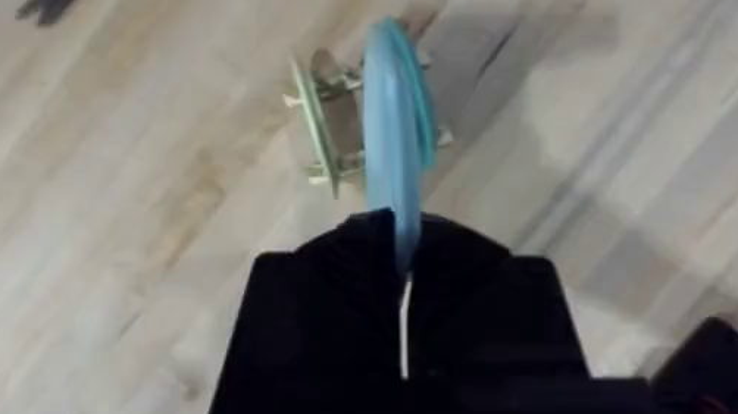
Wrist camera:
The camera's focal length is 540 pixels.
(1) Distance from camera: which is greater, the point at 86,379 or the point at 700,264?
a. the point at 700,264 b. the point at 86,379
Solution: b
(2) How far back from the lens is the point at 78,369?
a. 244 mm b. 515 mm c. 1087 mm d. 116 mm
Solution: b
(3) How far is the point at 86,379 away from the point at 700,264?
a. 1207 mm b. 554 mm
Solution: b
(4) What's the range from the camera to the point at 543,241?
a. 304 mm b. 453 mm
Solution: b
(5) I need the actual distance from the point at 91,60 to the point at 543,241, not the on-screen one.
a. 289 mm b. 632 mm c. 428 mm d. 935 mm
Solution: c
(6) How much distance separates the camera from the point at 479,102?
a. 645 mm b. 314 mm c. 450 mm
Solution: c
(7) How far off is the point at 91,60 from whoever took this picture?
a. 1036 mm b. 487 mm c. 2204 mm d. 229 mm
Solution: b
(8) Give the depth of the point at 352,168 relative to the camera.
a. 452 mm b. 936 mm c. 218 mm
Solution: a
